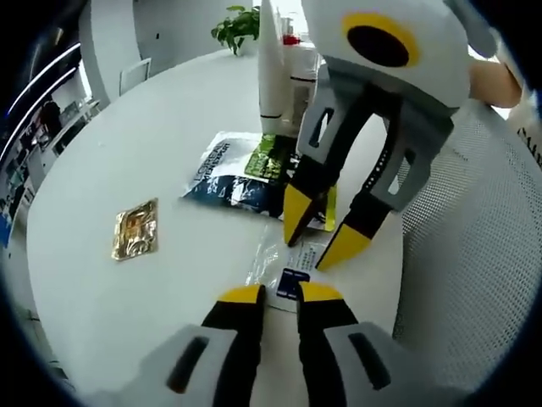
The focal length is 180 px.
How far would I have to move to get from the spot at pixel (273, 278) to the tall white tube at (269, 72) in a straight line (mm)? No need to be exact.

192 mm

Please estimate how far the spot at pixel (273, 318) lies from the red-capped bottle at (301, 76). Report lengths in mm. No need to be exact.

221 mm

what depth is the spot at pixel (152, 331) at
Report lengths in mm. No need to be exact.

92 mm

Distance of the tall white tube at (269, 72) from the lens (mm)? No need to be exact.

148 mm

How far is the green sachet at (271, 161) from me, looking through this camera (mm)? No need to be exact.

191 mm

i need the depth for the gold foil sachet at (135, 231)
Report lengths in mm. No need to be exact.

145 mm

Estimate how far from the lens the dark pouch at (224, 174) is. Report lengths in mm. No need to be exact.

182 mm

